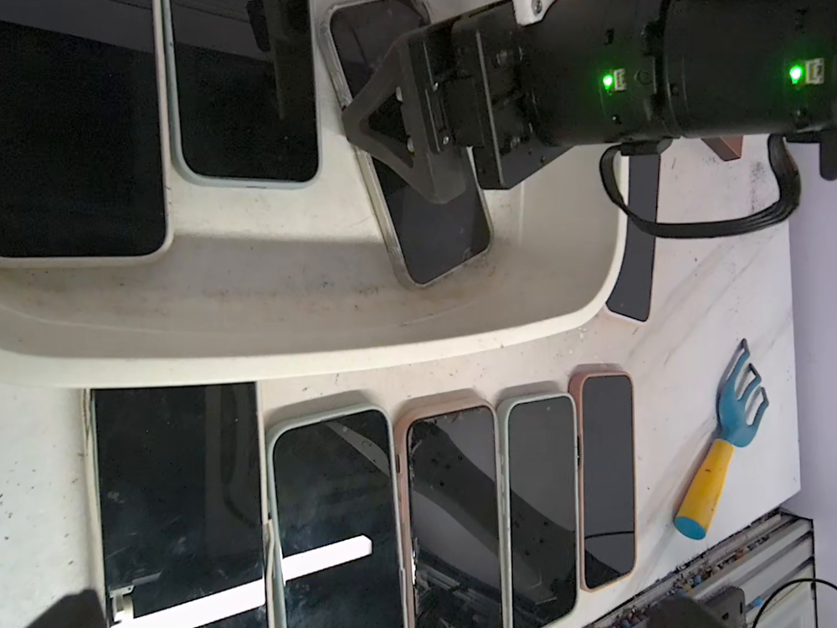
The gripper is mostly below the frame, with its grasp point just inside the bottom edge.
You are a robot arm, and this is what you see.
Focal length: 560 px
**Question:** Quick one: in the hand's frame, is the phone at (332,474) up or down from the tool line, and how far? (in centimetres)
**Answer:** down 11.7

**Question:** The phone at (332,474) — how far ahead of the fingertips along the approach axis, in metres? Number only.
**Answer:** 0.163

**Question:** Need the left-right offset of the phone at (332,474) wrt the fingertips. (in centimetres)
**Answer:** left 2.7

